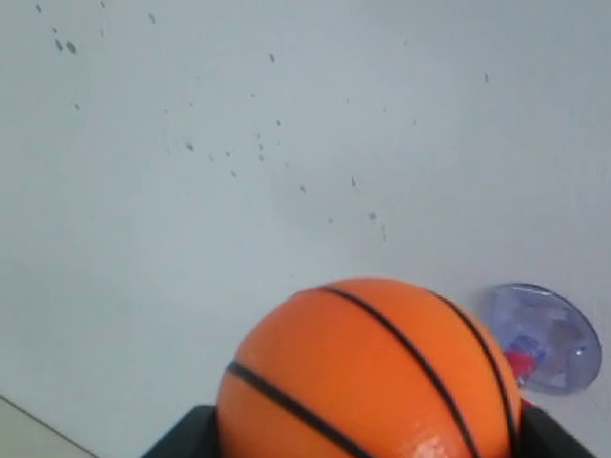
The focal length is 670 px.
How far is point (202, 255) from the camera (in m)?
0.31
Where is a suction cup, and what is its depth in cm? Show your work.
Pixel: (542, 337)
Edge pixels: (512, 284), (578, 392)
Span in pixels = √((578 − 512)² + (392 − 284)²) = 127 px
True span ≈ 4.3 cm
Depth = focal length × true span ÷ span in pixels = 670 × 4.3 ÷ 127 = 22.7 cm
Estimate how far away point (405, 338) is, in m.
0.10
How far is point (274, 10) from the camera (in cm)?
22.2
